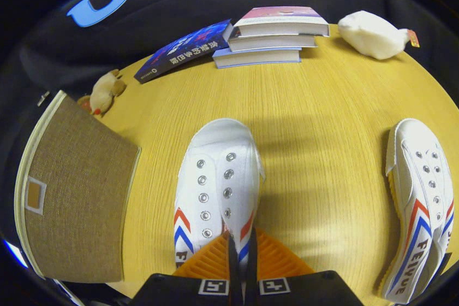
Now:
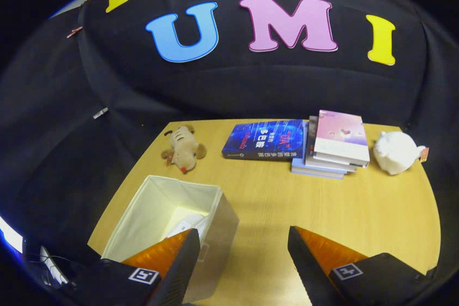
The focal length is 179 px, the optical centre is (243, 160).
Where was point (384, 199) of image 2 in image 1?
[380, 85]
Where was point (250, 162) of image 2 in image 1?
[167, 76]
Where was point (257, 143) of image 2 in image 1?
[170, 52]
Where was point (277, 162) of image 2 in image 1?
[200, 64]
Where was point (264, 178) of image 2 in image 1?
[181, 87]
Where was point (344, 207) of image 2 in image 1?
[312, 96]
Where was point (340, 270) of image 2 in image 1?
on the gripper
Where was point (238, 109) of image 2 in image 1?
[164, 38]
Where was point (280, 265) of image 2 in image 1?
hidden
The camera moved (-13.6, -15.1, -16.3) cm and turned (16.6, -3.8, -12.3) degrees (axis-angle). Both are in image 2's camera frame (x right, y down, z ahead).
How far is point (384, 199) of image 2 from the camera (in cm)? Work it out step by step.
Match in image 1: (380, 85)
Lens distortion: too large to triangulate
Depth ≈ 37.5 cm
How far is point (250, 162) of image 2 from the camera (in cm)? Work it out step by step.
Match in image 1: (167, 76)
Lens distortion: too large to triangulate
Depth ≈ 58.7 cm
